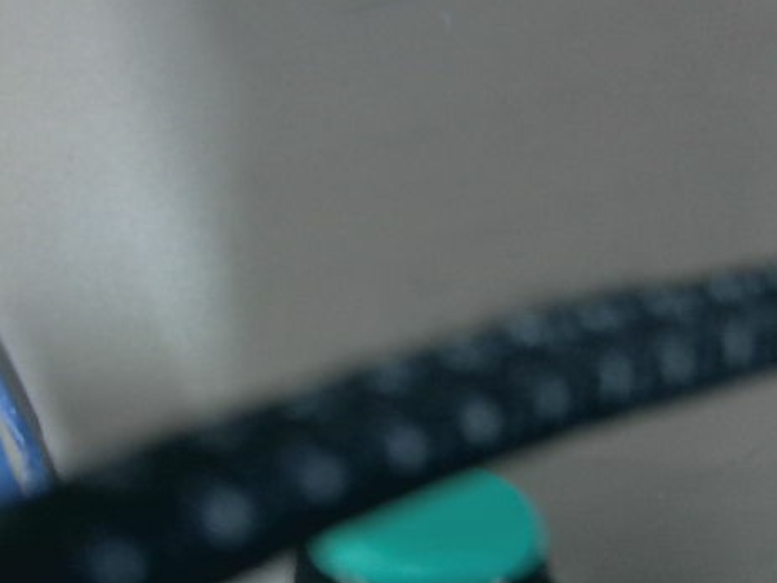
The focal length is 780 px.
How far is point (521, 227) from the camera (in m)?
0.147
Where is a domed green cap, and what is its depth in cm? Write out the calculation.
Pixel: (462, 533)
Edges: (332, 578), (534, 511)
Span in the image = sqrt((534 - 332)^2 + (578 - 511)^2) = 213 px
True span: about 3.8 cm
Depth = focal length * true span / span in the image = 780 * 3.8 / 213 = 13.9 cm
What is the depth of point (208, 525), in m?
0.127
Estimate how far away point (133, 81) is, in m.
0.141
